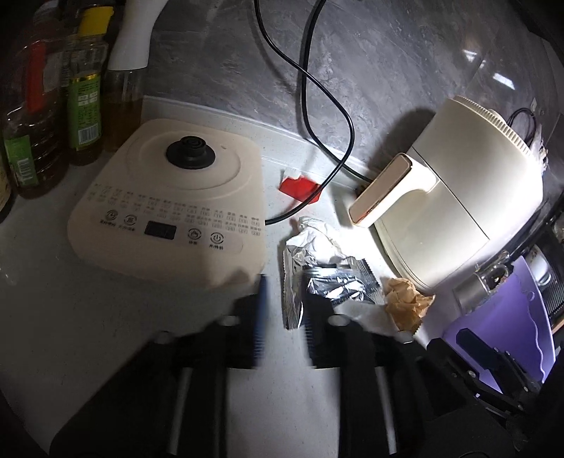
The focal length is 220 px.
depth at pixel (x=316, y=103): 27.6 cm.
pixel (x=192, y=216) / pixel (x=277, y=226) distance: 9.9 cm.
pixel (x=192, y=216) vs pixel (x=398, y=111) farther: Pixel (x=398, y=111).
distance camera to pixel (x=139, y=269): 12.4 cm.
line length pixel (x=139, y=269) to pixel (x=398, y=111): 40.0 cm.
farther target (pixel (x=406, y=298), pixel (x=301, y=86)): Pixel (x=301, y=86).
pixel (x=277, y=226) distance to camera: 23.7 cm.
Euclidean pixel (x=406, y=298)–pixel (x=316, y=103): 28.6 cm.
